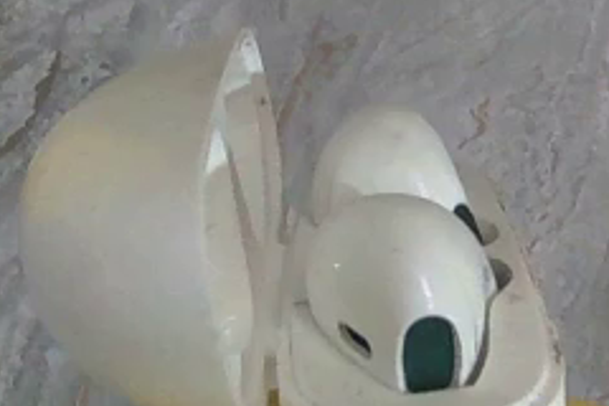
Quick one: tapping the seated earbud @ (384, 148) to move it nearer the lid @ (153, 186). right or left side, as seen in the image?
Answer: right
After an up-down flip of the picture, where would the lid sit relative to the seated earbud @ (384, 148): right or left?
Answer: left
